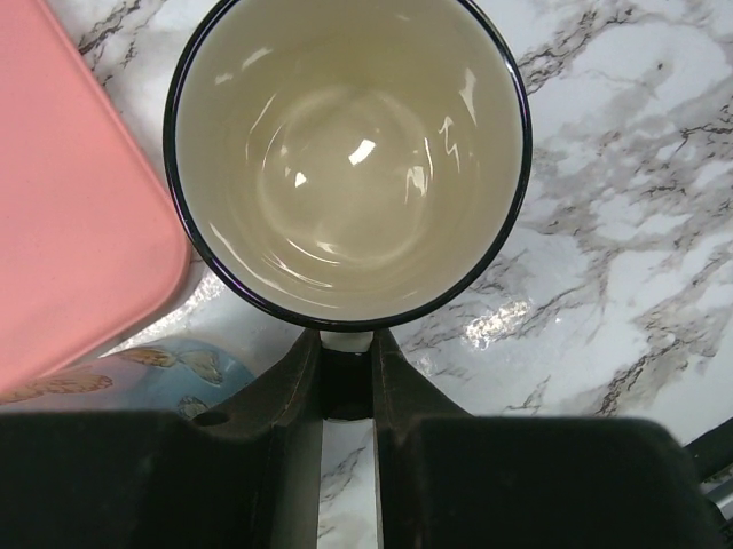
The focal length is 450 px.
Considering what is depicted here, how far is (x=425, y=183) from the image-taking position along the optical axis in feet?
0.46

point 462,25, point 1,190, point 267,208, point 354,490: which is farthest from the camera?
point 1,190

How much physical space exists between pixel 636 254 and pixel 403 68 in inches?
6.35

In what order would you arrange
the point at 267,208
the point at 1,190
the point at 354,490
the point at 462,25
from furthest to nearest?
the point at 1,190 > the point at 267,208 > the point at 462,25 > the point at 354,490

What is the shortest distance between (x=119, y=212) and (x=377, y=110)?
0.13 metres

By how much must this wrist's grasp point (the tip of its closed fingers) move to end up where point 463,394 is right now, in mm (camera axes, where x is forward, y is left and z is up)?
(67, -52, -36)

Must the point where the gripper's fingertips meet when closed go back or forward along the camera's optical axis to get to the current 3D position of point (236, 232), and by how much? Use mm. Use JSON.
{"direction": "back", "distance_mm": 25}

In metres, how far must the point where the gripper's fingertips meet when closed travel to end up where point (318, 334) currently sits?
0.02

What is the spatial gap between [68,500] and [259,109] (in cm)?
11.8

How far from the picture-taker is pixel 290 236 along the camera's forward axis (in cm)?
13.7

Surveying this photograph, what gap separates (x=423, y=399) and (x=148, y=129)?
187 millimetres

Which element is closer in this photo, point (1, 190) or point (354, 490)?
point (354, 490)

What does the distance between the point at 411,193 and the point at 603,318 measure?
0.449 feet

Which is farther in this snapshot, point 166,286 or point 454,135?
point 166,286

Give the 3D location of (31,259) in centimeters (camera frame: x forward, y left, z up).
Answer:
(19.9, 15.2, 0.9)

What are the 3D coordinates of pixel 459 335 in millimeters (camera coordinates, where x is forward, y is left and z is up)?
(216, -43, -27)

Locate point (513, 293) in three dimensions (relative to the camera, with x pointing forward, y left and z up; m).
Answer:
(0.217, -0.070, -0.006)

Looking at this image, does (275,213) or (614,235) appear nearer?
(275,213)

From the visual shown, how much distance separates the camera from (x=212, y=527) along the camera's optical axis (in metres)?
0.03

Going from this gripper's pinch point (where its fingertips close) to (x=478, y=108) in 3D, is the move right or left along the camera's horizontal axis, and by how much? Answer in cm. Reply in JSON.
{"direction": "right", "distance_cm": 3.6}

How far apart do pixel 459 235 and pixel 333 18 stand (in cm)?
6.7

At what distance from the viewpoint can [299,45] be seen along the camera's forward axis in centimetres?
12.2

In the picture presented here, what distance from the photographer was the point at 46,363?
20.0 centimetres

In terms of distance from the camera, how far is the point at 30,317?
0.655 feet

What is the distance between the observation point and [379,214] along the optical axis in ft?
0.47

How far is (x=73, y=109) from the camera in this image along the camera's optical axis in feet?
0.65

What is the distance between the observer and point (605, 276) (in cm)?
22.0
